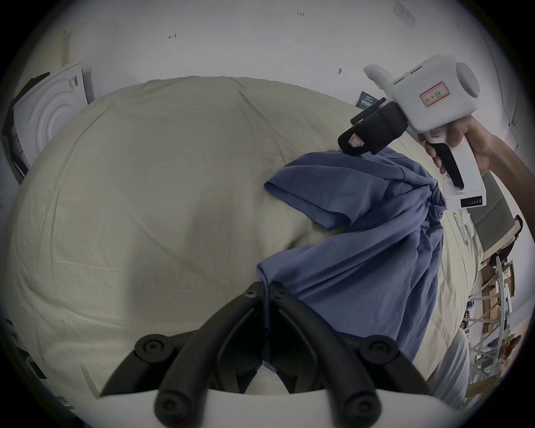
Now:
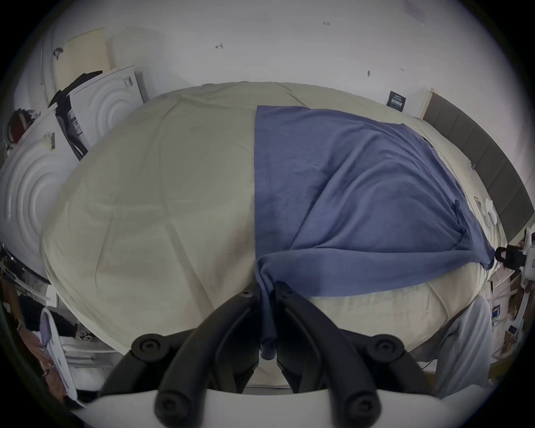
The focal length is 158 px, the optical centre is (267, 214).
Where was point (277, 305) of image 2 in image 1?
on the gripper
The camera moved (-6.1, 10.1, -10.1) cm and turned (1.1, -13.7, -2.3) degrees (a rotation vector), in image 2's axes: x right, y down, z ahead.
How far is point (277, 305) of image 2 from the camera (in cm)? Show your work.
In image 1: it moves with the camera, so can't triangulate
Estimated depth ≈ 8.0 cm
